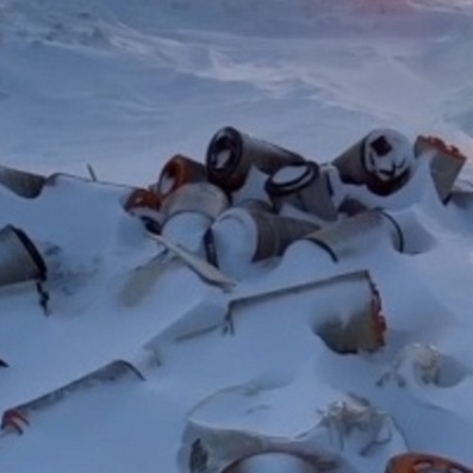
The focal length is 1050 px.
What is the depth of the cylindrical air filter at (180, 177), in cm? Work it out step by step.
Edge pixels: (155, 188), (204, 165)
Real size: about 33.4 cm
Size in pixels = sqrt((204 - 155)^2 + (188 - 165)^2) = 54 px
Distance = focal length * real size / size in pixels = 1050 * 33.4 / 54 = 649.4 cm
